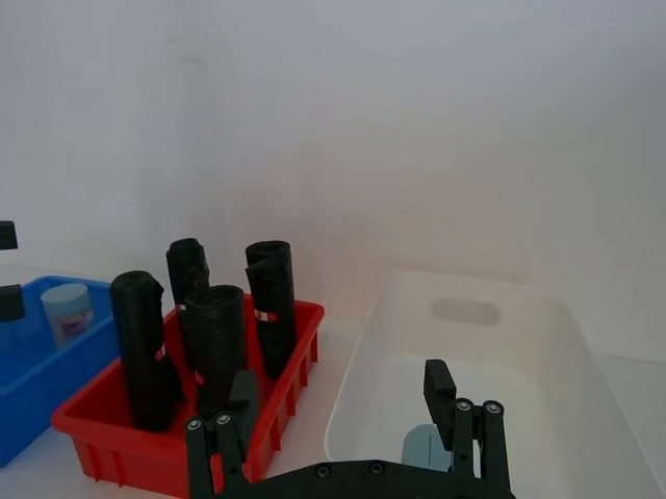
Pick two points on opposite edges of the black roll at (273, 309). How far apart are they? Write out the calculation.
Real size ≈ 4.3 cm
Edge pixels: (255, 311), (295, 308)
Apparent size = √((295 − 255)² + (311 − 308)²) = 40 px
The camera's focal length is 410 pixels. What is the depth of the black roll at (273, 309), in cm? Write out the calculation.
Distance from the camera = focal length × real size / apparent size = 410 × 4.3 / 40 = 44.1 cm
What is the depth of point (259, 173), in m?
0.567
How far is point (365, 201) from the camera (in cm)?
54.1
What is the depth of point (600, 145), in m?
0.443
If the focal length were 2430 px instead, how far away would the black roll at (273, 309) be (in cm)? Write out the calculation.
Distance from the camera = focal length × real size / apparent size = 2430 × 4.3 / 40 = 261.2 cm
